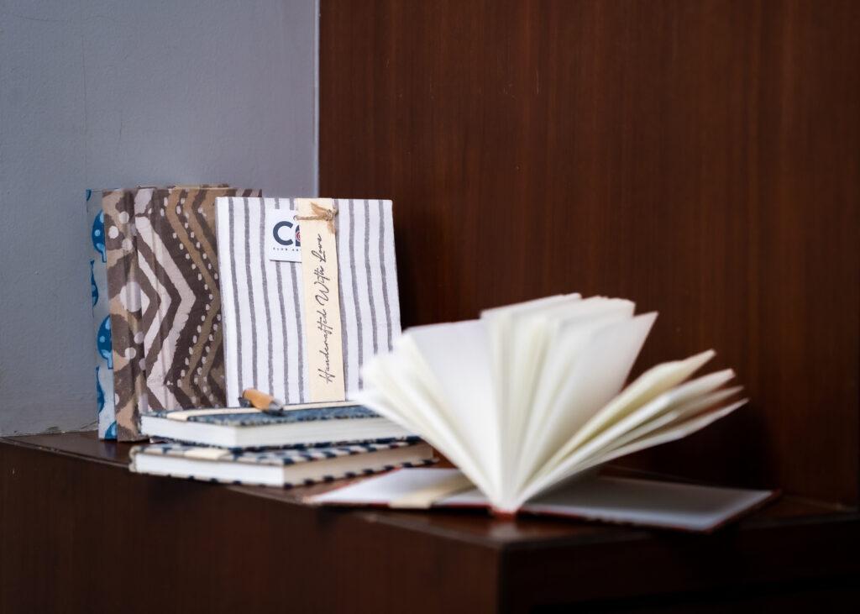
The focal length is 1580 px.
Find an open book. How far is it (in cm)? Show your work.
Position in the image: (541, 392)
Endpoints: (360, 397), (740, 390)
Size in the image = sqrt((740 - 360)^2 + (397 - 390)^2) = 380 px
True size: about 22.4 cm
Distance from the camera = focal length * true size / size in the image = 1580 * 22.4 / 380 = 93.1 cm
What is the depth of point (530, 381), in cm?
91.5
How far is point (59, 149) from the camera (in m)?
1.256
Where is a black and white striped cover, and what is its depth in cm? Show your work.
Position in the image: (280, 296)
Endpoints: (225, 353), (392, 230)
Size in the image = sqrt((392 - 225)^2 + (353 - 230)^2) = 207 px
True size: about 16.4 cm
Distance from the camera = focal length * true size / size in the image = 1580 * 16.4 / 207 = 125.2 cm
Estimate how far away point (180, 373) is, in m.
1.244
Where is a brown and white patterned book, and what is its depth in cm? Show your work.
Position in the image: (128, 302)
Endpoints: (126, 189), (128, 440)
Size in the image = sqrt((128 - 126)^2 + (440 - 189)^2) = 251 px
True size: about 19.6 cm
Distance from the camera = focal length * true size / size in the image = 1580 * 19.6 / 251 = 123.4 cm
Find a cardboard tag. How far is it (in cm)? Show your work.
Position in the image: (322, 300)
Endpoints: (315, 199), (328, 400)
Size in the image = sqrt((328 - 315)^2 + (400 - 199)^2) = 201 px
True size: about 16.2 cm
Distance from the camera = focal length * true size / size in the image = 1580 * 16.2 / 201 = 127.3 cm
